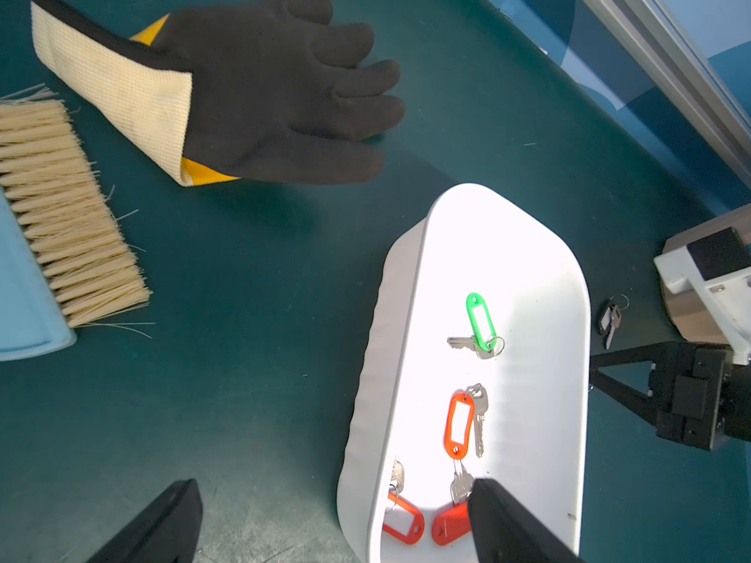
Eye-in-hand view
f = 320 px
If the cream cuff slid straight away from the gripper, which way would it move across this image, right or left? Left.
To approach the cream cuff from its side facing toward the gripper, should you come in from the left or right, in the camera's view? Right.
